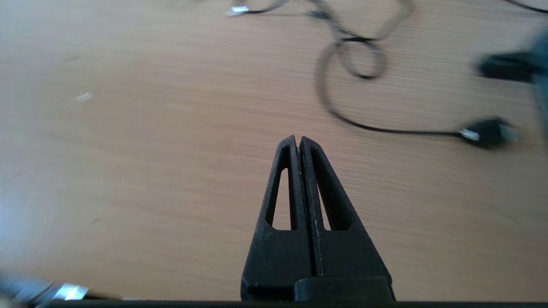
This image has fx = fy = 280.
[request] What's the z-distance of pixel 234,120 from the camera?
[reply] Around 0.293 m
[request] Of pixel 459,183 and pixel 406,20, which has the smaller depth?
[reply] Pixel 459,183
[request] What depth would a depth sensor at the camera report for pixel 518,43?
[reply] Around 0.341 m
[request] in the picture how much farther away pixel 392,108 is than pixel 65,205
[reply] Around 0.045 m
